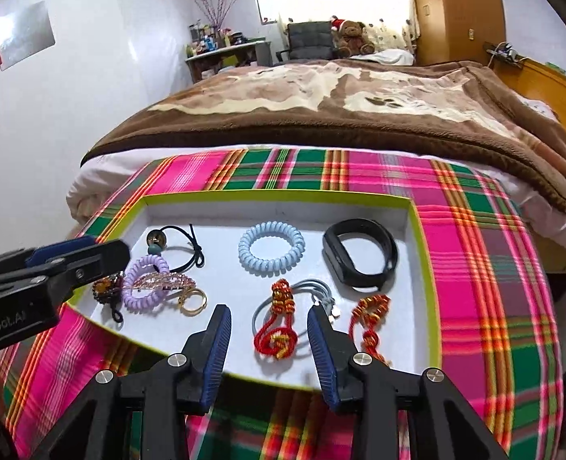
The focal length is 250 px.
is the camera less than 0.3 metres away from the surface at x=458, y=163 no
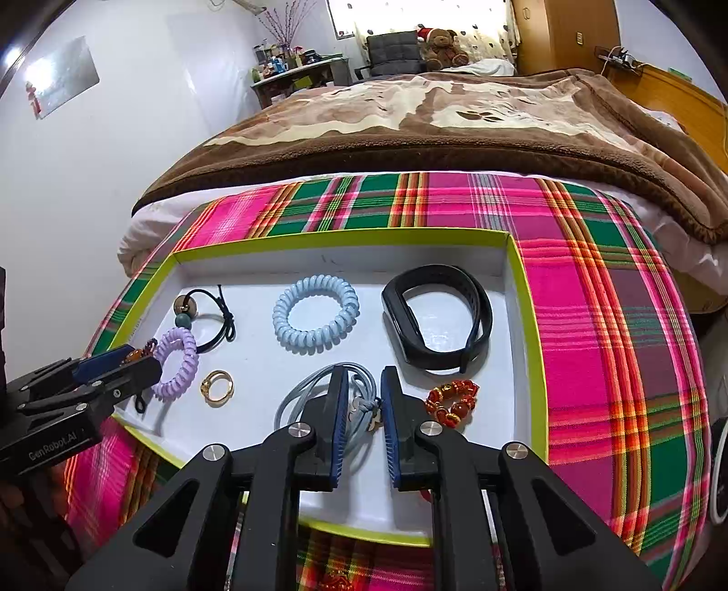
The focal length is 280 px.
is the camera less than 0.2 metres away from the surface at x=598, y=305 yes
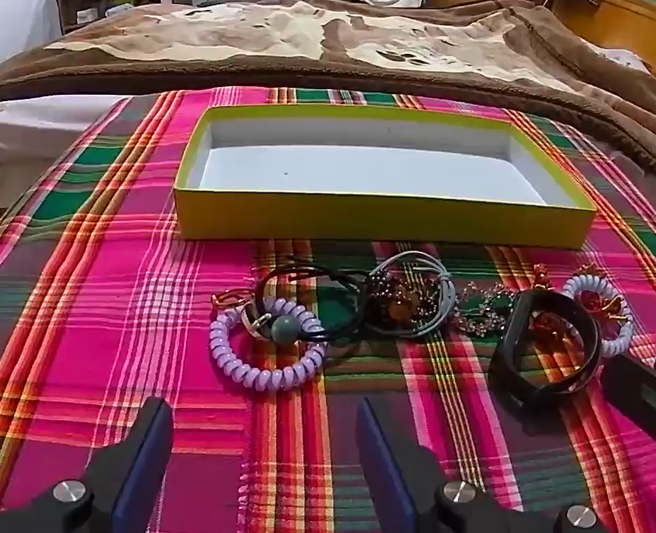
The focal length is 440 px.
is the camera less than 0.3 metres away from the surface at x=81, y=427 yes
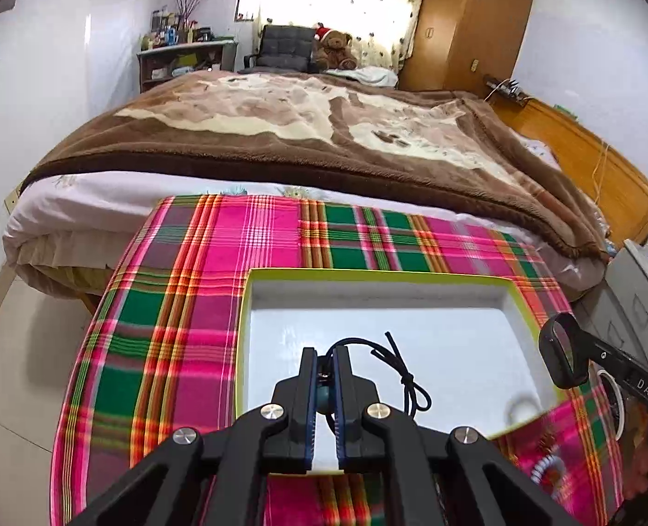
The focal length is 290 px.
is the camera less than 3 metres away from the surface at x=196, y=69 yes
